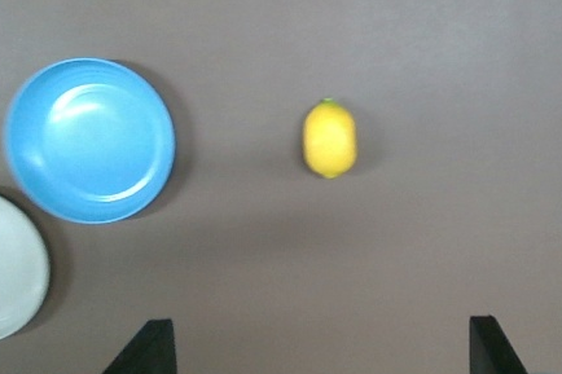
length (the lemon) (mm): 90
the lemon real width (mm): 64
the blue plate z-depth (mm): 606
